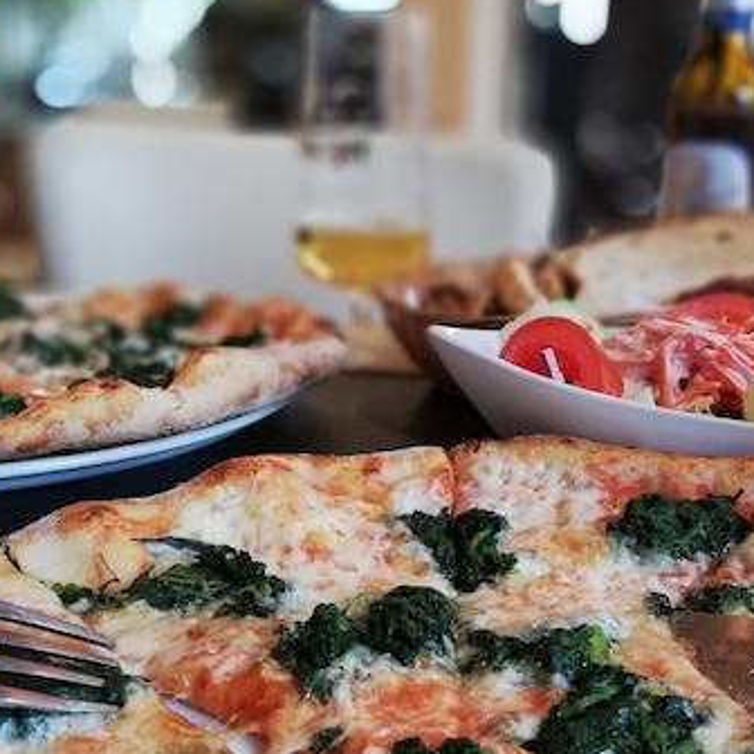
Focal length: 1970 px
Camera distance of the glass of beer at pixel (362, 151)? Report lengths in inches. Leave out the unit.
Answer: 43.6
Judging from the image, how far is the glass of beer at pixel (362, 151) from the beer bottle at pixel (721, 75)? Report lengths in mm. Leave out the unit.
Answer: 212
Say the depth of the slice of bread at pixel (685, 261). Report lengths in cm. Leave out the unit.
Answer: 96.7
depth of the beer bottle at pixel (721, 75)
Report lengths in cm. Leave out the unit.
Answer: 101.5
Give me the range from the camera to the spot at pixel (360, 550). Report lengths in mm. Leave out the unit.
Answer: 671
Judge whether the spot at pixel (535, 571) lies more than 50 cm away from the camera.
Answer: Yep
